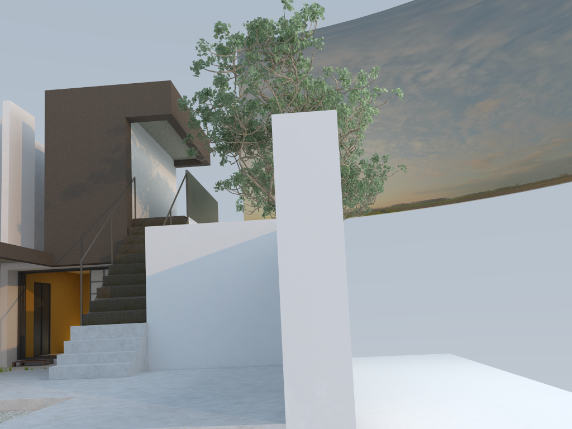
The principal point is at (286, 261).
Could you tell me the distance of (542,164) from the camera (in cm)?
1738

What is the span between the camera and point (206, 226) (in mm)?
7761

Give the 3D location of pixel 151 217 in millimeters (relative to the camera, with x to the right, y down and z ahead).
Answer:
(-3169, -1040, 11633)

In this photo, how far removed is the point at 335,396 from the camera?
344 cm

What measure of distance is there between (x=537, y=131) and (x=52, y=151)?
1578 cm

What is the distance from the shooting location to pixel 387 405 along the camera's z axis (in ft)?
25.5

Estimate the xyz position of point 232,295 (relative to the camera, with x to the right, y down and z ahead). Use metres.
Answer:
(-0.82, 0.54, 7.62)

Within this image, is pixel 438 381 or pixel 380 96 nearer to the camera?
pixel 438 381

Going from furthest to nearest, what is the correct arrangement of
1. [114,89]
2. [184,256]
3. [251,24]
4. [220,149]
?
[114,89], [220,149], [184,256], [251,24]

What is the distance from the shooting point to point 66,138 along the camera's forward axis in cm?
1036

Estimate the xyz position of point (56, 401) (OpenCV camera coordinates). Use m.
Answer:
(-2.42, 1.48, 5.21)

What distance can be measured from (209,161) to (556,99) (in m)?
12.3

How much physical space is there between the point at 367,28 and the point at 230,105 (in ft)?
50.9

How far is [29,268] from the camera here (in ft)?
34.3

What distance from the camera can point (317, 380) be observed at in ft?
11.3

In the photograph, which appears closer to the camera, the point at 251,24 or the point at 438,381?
the point at 251,24

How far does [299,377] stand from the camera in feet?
11.4

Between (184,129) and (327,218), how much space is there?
8533mm

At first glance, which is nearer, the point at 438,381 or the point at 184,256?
the point at 184,256

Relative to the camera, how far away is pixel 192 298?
7.66m

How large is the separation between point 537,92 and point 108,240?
51.5ft

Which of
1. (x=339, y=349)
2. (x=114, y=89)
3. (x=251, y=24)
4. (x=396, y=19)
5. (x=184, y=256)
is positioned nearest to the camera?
(x=339, y=349)

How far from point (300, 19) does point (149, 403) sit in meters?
6.04
